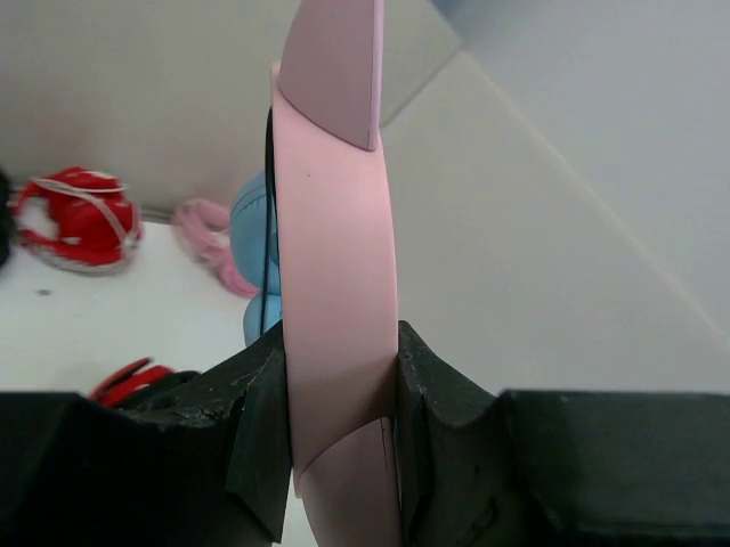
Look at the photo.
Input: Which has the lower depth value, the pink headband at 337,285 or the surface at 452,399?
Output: the surface at 452,399
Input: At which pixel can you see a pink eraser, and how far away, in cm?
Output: I don't see the pink eraser anywhere in the frame.
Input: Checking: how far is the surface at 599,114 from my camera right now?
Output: 70.9 cm
